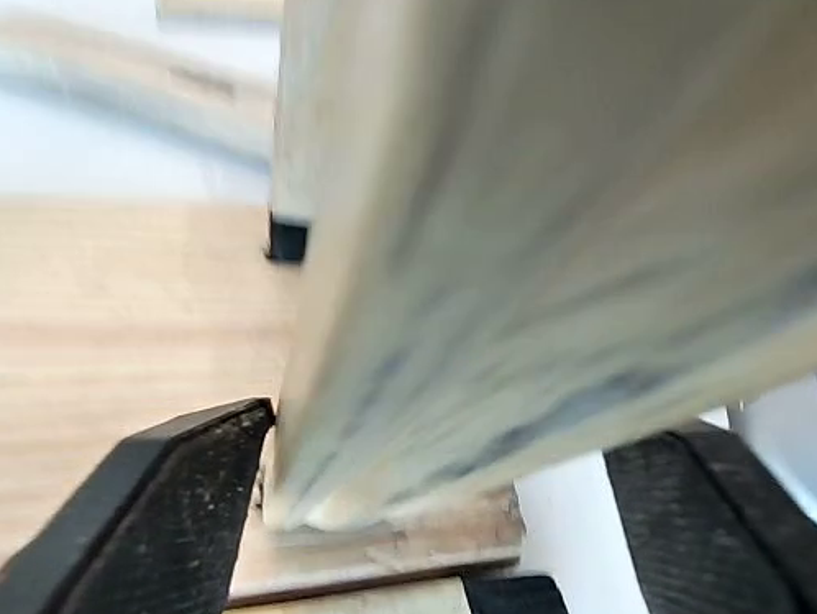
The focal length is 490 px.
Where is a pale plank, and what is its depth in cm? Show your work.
Position in the image: (223, 107)
Edge pixels: (109, 106), (129, 40)
Size in the image = √((129 − 109)² + (106 − 40)²) = 69 px
Actual size ≈ 2.8 cm
Depth = focal length × actual size / size in the image = 490 × 2.8 / 69 = 19.9 cm
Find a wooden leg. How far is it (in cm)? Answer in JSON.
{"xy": [627, 183], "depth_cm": 4.7}
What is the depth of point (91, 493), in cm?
6.2
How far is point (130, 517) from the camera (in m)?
0.058
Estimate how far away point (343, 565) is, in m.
0.122
